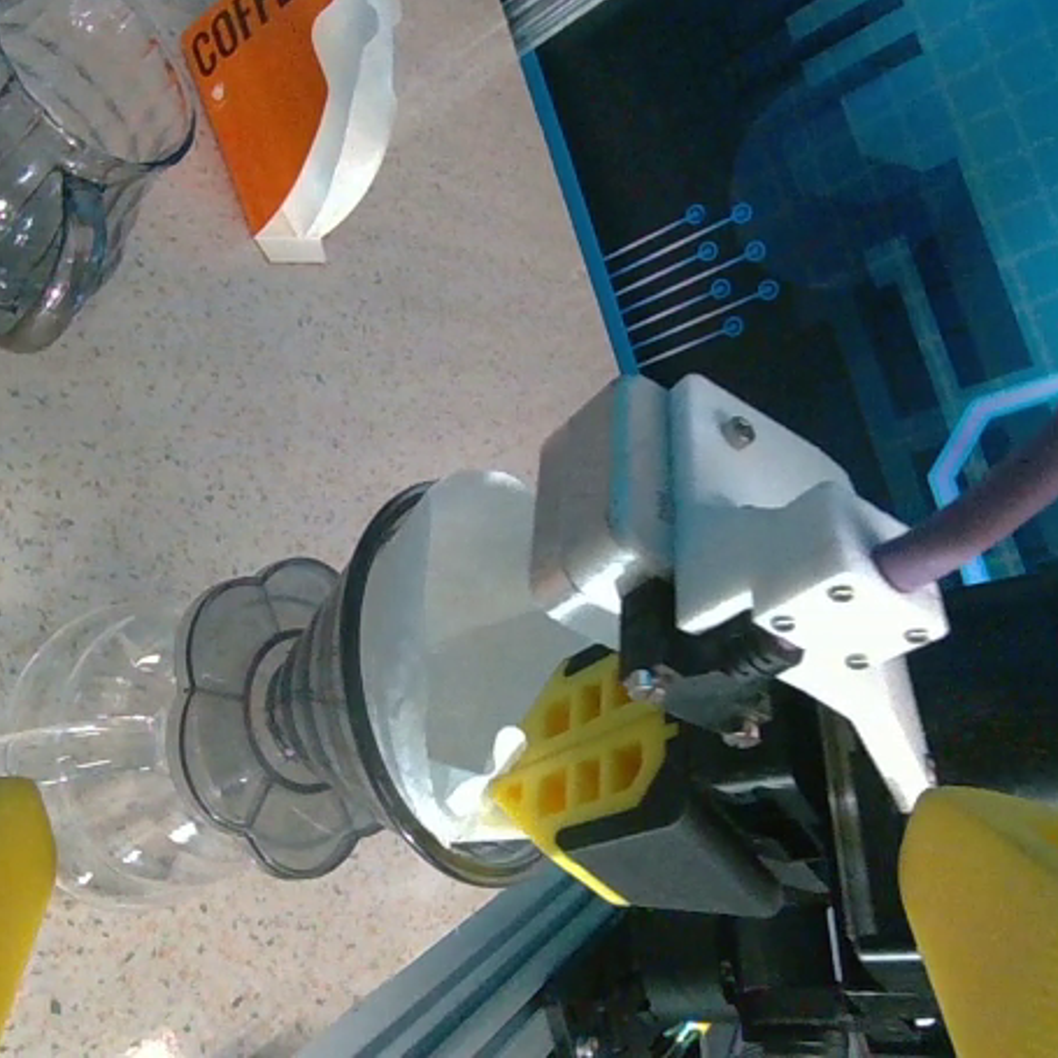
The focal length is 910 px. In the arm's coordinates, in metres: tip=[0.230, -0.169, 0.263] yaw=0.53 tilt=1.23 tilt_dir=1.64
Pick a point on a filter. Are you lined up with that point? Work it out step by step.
Filter: pixel (442, 617)
Where the gripper would land if it went straight down: left of the image
Offset right in the image ~ 0.074 m
Offset up in the image ~ 0.067 m
Image right, in the arm's axes = (cos(yaw), sin(yaw)) = (cos(0.53), sin(0.53)) = (0.863, 0.506)
Image up, in the arm's axes = (-sin(yaw), cos(yaw)) = (-0.506, 0.863)
Move = offset right * image right + offset up * image up = 0.074 * (0.863, 0.506) + 0.067 * (-0.506, 0.863) = (0.030, 0.095) m
Target = tip + move = (0.230, -0.169) + (0.030, 0.095) = (0.260, -0.074) m
Distance to move = sqrt(0.030**2 + 0.095**2) = 0.100 m
Lined up (within 0.02 m)? 0.100 >= 0.02, so no
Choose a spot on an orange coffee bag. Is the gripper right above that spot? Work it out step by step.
Orange coffee bag: pixel (287, 82)
Where the gripper would land if it went straight down: left of the image
Offset right in the image ~ 0.082 m
Offset up in the image ~ 0.381 m
Image right, in the arm's axes = (cos(yaw), sin(yaw)) = (cos(0.53), sin(0.53)) = (0.863, 0.506)
Image up, in the arm's axes = (-sin(yaw), cos(yaw)) = (-0.506, 0.863)
Move = offset right * image right + offset up * image up = 0.082 * (0.863, 0.506) + 0.381 * (-0.506, 0.863) = (-0.122, 0.370) m
Target = tip + move = (0.230, -0.169) + (-0.122, 0.370) = (0.108, 0.201) m
Distance to move = sqrt((-0.122)**2 + 0.370**2) = 0.390 m
Lined up (within 0.02 m)? 0.390 >= 0.02, so no
